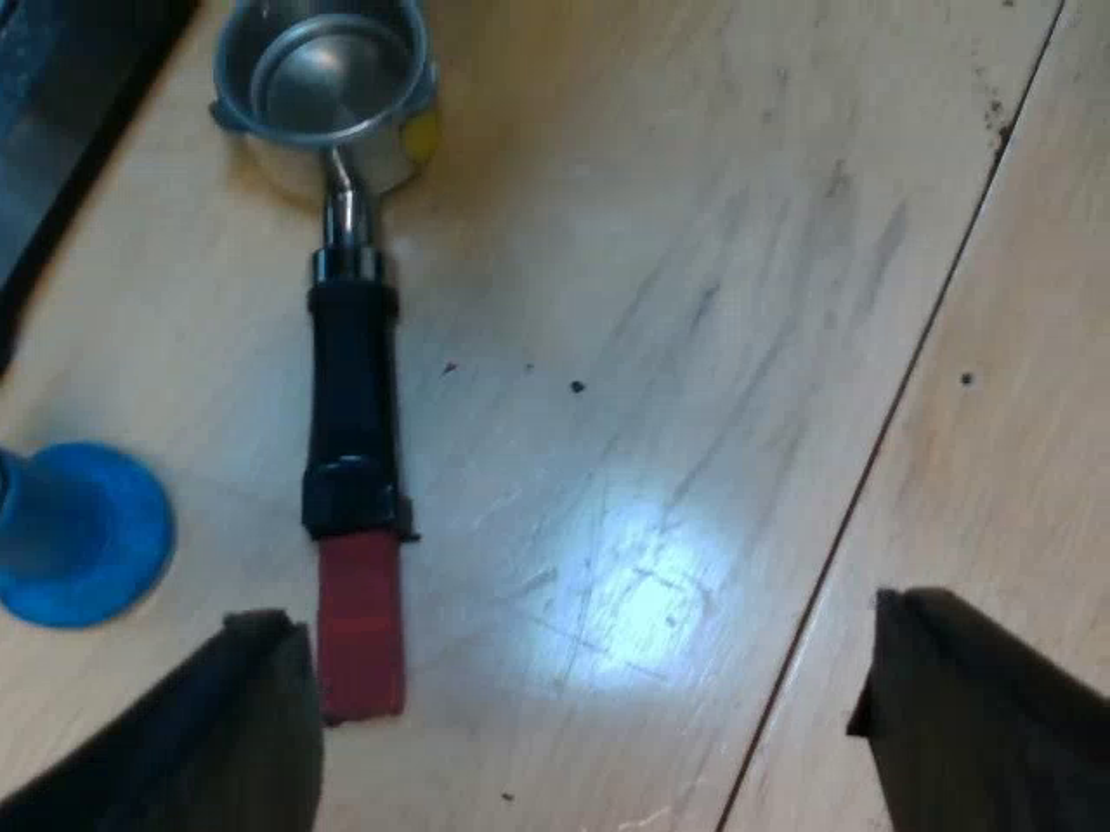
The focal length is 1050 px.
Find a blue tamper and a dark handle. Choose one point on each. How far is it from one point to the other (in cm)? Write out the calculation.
Blue tamper: pixel (87, 520), depth ≈ 27.0 cm
Dark handle: pixel (352, 489), depth ≈ 27.8 cm
Offset across the image ≈ 6.6 cm
Depth offset = 27.8 − 27.0 = 0.8 cm
Straight-line distance = √(offset across the image² + depth offset²) = √(6.6² + 0.8²) = 6.6 cm
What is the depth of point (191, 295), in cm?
31.6
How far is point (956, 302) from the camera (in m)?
0.320
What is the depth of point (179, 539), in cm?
29.9
